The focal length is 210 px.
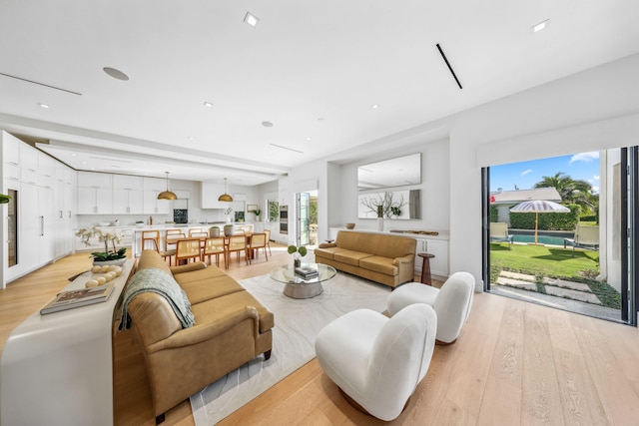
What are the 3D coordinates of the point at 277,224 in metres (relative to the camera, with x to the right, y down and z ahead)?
(-1.81, 0.51, 8.99)

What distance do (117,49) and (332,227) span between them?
4.98 m

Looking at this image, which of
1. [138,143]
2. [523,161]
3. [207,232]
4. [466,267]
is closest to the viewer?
[523,161]

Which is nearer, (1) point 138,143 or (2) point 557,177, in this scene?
(2) point 557,177

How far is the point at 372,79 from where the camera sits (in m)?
2.60

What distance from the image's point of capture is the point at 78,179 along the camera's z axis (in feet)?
21.9

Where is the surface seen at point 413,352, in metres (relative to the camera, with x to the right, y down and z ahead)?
(0.51, 0.76, 1.15)

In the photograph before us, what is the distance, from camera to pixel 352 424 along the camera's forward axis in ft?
4.35

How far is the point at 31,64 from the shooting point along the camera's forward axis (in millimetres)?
2238

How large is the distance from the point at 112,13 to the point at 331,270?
356 cm

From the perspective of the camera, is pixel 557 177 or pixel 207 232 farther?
pixel 207 232

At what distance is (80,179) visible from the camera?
6.68m

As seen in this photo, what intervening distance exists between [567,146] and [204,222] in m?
10.0

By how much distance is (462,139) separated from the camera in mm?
3438

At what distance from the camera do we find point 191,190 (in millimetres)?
8914

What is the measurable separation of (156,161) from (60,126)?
187cm

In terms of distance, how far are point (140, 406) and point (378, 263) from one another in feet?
10.3

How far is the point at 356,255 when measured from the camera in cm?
417

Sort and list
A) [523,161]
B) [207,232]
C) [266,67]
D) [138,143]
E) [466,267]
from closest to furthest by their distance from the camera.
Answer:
1. [266,67]
2. [523,161]
3. [466,267]
4. [138,143]
5. [207,232]

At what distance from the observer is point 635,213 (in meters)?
2.32

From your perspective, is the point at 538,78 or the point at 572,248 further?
the point at 572,248

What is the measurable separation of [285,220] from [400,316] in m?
7.55

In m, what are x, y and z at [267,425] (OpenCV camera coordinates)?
(-0.33, 1.33, 1.32)
